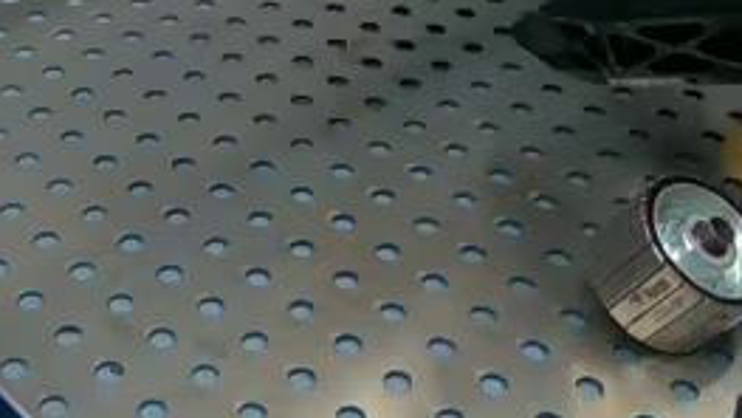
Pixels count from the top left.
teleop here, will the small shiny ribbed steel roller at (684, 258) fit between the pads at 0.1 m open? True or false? true
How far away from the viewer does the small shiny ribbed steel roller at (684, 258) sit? about 0.260 m
